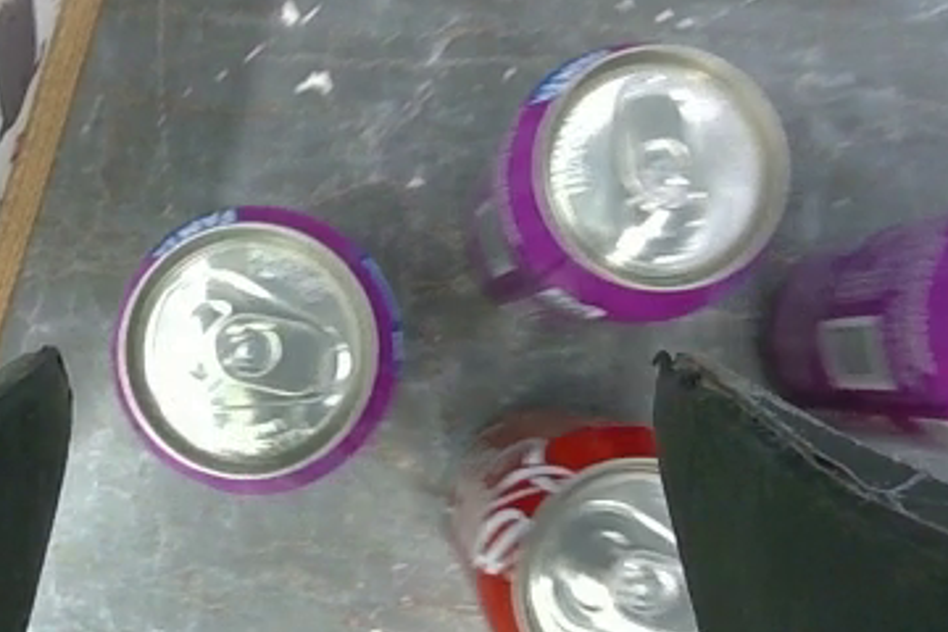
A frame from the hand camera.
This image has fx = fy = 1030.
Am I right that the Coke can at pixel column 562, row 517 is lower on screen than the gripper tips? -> Yep.
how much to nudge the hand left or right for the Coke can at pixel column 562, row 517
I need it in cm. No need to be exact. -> 4cm to the right.
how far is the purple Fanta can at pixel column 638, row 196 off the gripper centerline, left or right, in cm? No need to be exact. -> 6cm to the right.
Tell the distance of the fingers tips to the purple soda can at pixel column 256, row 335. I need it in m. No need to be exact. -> Approximately 0.07m.
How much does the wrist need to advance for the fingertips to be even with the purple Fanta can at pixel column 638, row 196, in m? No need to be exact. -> Approximately 0.07m.
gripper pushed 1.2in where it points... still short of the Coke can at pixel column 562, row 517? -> Nope.
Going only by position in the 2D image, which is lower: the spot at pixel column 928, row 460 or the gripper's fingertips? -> The spot at pixel column 928, row 460.
